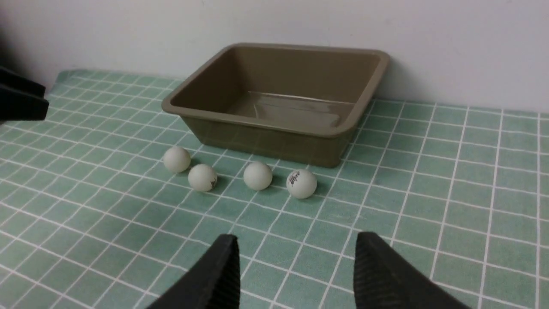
Operator: Compute the norm of the vector from the point at (66,178) to the point at (24,213). Use millimetres. Format: JSON
Robot: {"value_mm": 85}
Operator: The point at (32,68) is further than the point at (78,229) by how much? Use millimetres. Format: JSON
Robot: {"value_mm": 523}
Operator: What's the distance from my viewpoint to the point at (24,213)? Use millimetres. Format: JSON
Robot: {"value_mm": 612}
Operator: Find the distance between the point at (107,171) and the point at (32,68). Use millimetres. Format: JSON
Robot: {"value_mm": 640}
Operator: Quick sanity check: the point at (386,284) more than 60 millimetres out from the camera? Format: JSON
Robot: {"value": true}
